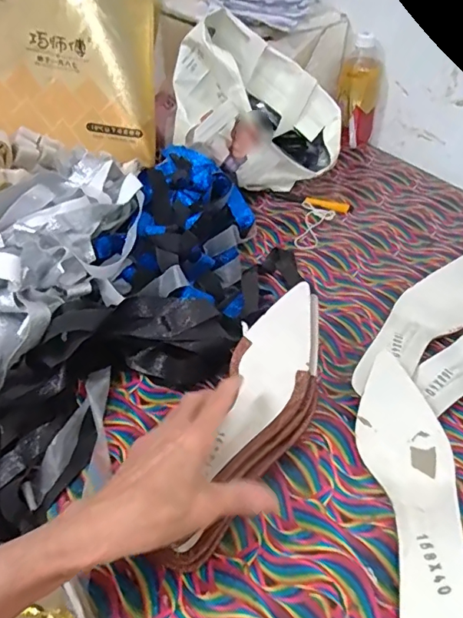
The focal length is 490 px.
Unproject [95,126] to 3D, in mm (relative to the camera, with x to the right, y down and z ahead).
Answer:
(-223, -299, 800)

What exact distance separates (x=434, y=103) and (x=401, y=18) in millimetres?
146

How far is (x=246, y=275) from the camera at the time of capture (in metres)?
0.607

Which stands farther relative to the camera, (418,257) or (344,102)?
(344,102)

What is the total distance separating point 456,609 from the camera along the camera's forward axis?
0.350 meters

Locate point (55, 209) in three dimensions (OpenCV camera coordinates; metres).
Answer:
(-0.190, -0.107, 0.528)

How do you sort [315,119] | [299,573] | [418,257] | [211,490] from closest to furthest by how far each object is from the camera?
1. [211,490]
2. [299,573]
3. [418,257]
4. [315,119]

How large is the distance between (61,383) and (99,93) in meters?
0.532

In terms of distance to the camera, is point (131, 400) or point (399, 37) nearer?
point (131, 400)

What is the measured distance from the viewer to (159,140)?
0.834 meters

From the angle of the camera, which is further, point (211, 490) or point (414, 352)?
point (414, 352)

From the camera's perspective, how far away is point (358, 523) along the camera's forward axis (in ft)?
1.337

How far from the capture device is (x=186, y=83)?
76.1 centimetres

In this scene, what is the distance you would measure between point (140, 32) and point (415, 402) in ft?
2.137

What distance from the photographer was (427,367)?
0.510m

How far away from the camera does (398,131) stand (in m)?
0.896

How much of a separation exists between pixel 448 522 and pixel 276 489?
139 mm

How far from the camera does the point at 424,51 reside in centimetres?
80.3

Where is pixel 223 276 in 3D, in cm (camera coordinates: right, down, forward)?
(-1.0, -4.0, 60.5)

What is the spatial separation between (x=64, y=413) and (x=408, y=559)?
314 mm

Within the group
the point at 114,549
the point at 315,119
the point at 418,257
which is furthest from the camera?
the point at 315,119

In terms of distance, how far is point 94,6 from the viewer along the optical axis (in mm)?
780

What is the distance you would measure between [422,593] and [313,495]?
10.6 centimetres
